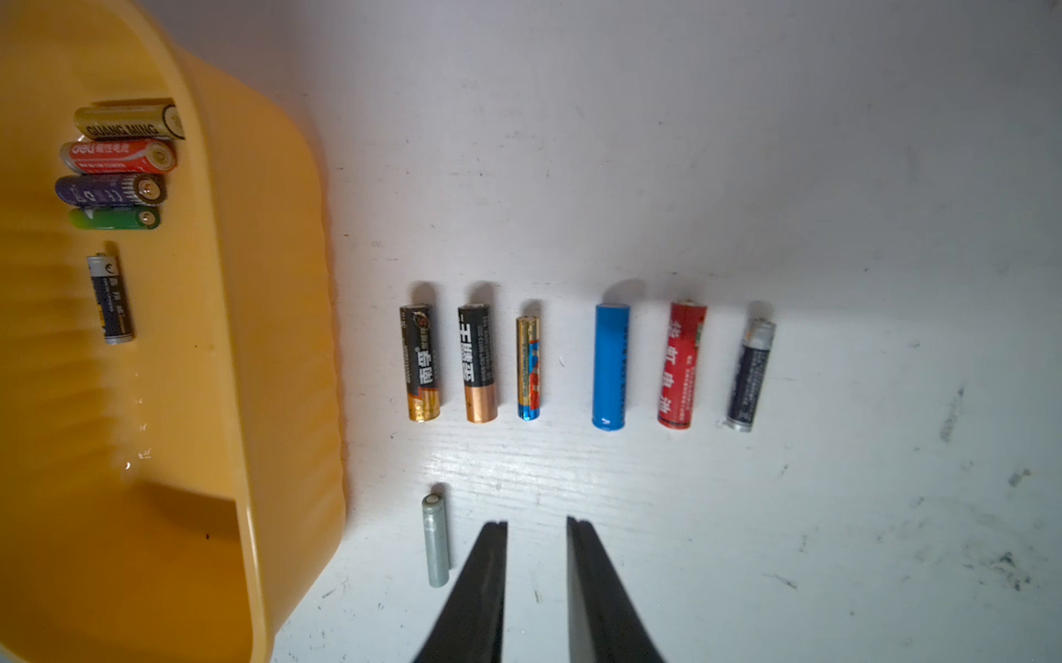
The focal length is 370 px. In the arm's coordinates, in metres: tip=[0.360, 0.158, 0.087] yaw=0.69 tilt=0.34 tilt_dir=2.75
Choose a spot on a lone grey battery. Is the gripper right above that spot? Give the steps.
Lone grey battery: at (435, 539)
Going straight down, the gripper lands at: (559, 421)
Offset right in the picture ≈ -0.059 m
Offset up in the picture ≈ -0.058 m
Picture right, in the arm's axes = (cos(yaw), sin(yaw)) = (cos(0.69), sin(0.69)) = (0.771, 0.637)
Picture up, in the arm's axes = (-sin(yaw), cos(yaw)) = (-0.637, 0.771)
Move = offset right × picture right + offset up × picture up = -0.059 × (0.771, 0.637) + (-0.058) × (-0.637, 0.771) = (-0.009, -0.082) m
Goal = tip + move = (0.360, 0.158) + (-0.009, -0.082) = (0.351, 0.076) m
Distance to move = √((-0.009)² + (-0.082)²) = 0.082 m
Lined up (within 0.02 m)? 0.082 ≥ 0.02, so no
